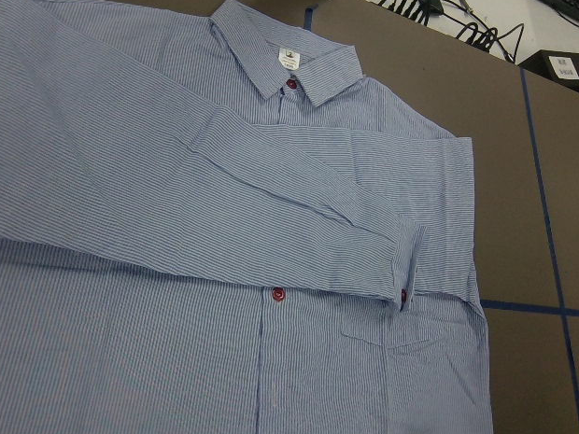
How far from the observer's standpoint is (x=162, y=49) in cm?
43.7

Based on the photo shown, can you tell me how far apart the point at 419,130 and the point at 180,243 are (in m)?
0.354

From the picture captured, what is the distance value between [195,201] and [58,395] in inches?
7.41

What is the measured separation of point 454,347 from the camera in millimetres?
486

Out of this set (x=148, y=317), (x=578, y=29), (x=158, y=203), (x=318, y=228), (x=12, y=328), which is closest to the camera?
(x=12, y=328)

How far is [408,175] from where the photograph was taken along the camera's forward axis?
0.532 m

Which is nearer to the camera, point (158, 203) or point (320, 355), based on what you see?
point (158, 203)

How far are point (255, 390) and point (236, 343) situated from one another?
0.141 feet

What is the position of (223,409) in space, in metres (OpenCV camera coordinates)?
(-0.055, 0.160, 0.360)

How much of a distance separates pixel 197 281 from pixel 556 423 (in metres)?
0.473

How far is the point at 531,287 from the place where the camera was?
578 millimetres

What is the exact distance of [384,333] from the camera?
451 millimetres

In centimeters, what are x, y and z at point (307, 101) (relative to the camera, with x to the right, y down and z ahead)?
(2.1, -13.2, 49.8)

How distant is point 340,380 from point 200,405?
5.34 inches

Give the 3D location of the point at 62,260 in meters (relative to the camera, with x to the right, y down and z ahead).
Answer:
(-0.179, 0.035, 0.341)

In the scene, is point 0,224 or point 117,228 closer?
point 0,224

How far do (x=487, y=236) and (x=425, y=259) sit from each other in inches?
4.92

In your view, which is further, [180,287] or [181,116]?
[181,116]

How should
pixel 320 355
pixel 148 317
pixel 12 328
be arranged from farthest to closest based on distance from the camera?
pixel 320 355 > pixel 148 317 > pixel 12 328

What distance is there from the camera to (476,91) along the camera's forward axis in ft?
2.142

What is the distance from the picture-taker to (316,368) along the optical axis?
1.333 feet

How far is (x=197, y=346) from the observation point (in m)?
0.365

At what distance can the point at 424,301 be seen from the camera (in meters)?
0.488
